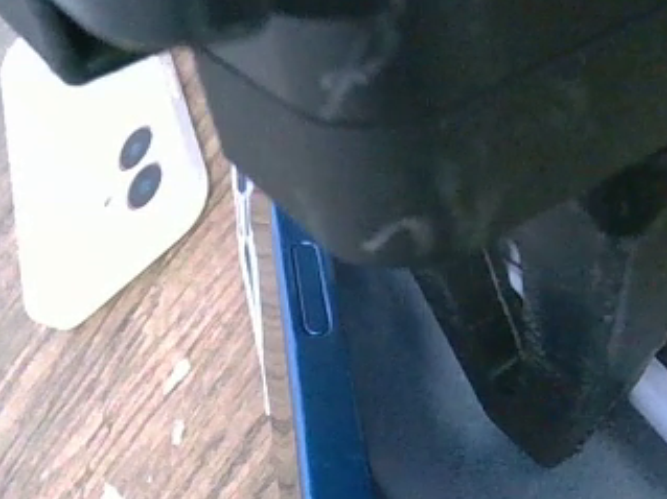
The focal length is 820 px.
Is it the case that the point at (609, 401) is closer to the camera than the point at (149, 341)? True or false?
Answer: True.
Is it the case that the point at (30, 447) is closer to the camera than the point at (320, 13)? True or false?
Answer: False.
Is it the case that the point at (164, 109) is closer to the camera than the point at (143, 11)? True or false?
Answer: False.
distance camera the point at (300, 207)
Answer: 4.4 centimetres.
